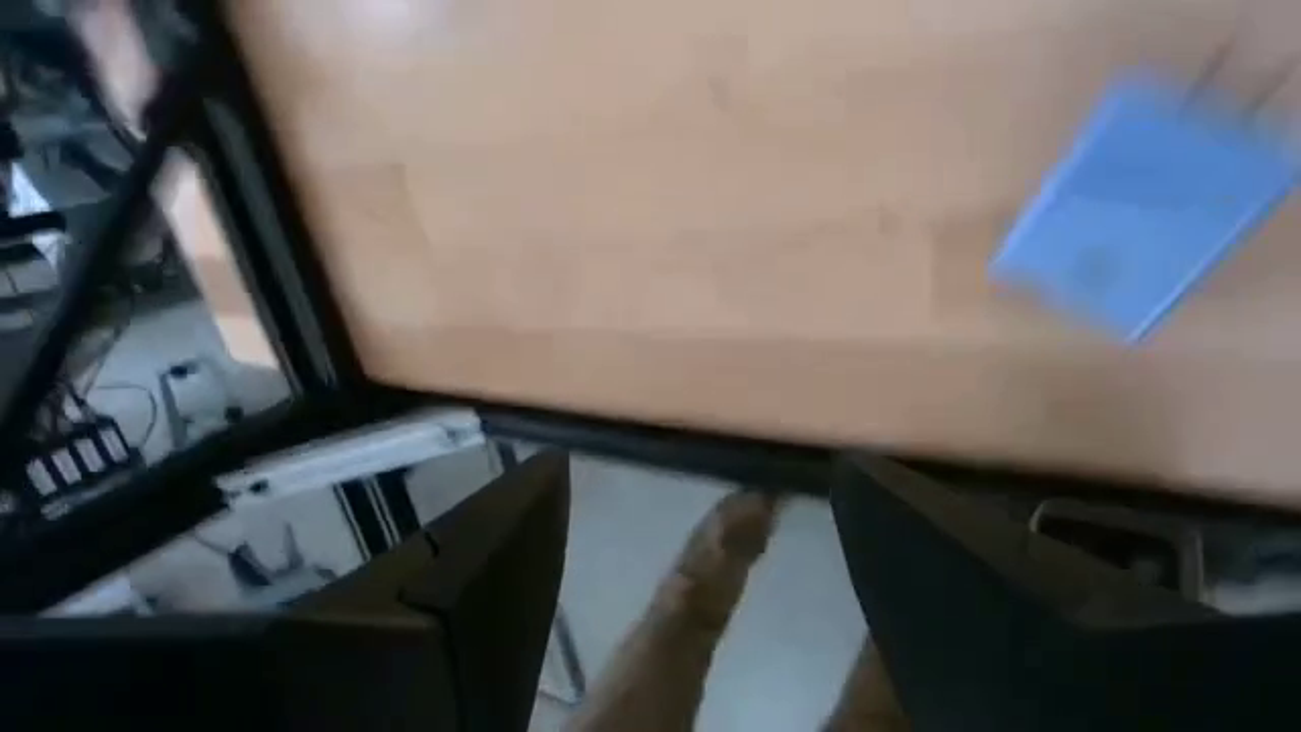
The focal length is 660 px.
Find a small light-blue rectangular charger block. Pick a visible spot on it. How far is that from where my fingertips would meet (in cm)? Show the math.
Where the fingertips would meet: pixel (711, 475), depth ≈ 10.9 cm
Small light-blue rectangular charger block: pixel (1139, 194), depth ≈ 16.1 cm
Forward = object depth - fingertip depth = 16.1 - 10.9 = 5.2 cm
Right of the fingertips ≈ 11.1 cm
Down from the fingertips ≈ -6.0 cm
Distance = sqrt(forward^2 + right^2 + down^2) = sqrt(5.2^2 + 11.1^2 + (-6.0)^2) = 13.6 cm
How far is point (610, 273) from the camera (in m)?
0.301
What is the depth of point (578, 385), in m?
0.343
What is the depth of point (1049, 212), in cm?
17.2
